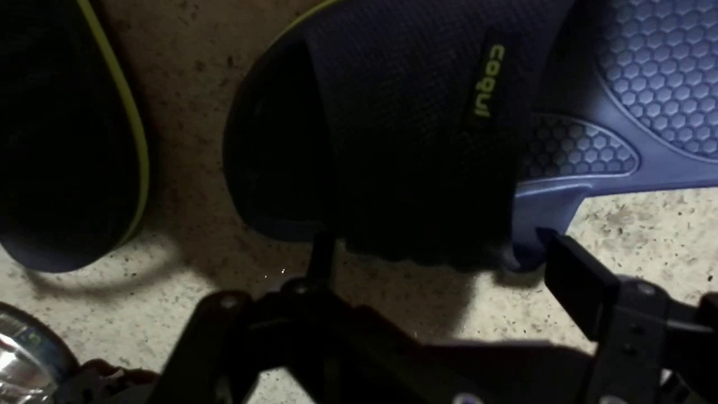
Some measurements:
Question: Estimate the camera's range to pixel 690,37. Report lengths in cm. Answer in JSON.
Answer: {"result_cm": 15.3}

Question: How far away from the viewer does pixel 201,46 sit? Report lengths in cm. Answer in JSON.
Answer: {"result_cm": 19.7}

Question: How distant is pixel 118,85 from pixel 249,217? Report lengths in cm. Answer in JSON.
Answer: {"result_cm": 8.6}

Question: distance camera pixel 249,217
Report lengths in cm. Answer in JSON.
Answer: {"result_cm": 20.5}

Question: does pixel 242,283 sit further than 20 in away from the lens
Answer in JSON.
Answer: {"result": false}

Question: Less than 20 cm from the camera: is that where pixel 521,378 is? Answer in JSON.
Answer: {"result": true}

